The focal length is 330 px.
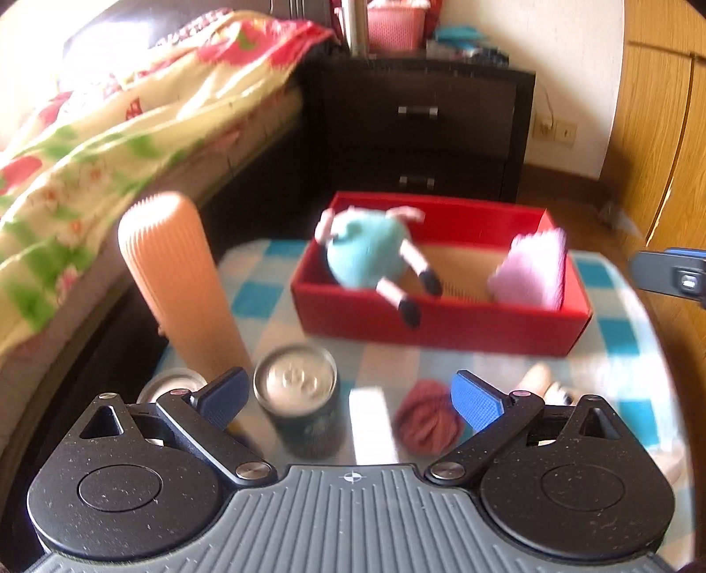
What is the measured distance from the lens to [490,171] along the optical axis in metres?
0.717

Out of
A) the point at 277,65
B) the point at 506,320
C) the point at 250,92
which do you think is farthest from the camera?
the point at 277,65

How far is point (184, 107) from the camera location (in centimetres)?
45.4

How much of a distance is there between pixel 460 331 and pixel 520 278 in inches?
5.07

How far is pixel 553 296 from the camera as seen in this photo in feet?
0.997

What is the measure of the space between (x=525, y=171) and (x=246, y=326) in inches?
44.21

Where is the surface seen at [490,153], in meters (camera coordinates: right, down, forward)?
(0.328, -0.345, 0.682)

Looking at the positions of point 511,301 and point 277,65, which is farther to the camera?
point 277,65

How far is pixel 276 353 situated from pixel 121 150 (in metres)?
0.340

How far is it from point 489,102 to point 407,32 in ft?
1.050

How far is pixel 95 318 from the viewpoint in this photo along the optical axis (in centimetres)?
28.0

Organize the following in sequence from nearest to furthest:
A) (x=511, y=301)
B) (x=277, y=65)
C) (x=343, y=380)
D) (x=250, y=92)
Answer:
(x=343, y=380)
(x=511, y=301)
(x=250, y=92)
(x=277, y=65)

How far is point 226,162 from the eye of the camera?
1.532 ft

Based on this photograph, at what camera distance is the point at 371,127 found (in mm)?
715

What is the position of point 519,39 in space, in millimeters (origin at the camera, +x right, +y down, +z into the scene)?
(540, -838, 713)

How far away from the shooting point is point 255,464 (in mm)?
63

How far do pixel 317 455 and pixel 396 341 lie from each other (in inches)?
5.37

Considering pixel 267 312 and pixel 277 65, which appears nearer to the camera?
pixel 267 312

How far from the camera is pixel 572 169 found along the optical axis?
0.970 metres

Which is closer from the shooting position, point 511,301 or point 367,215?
point 367,215

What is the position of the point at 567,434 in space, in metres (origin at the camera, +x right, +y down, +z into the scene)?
(0.055, 0.035, 0.065)

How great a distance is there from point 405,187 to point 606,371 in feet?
2.208

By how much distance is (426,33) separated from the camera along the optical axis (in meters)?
0.721
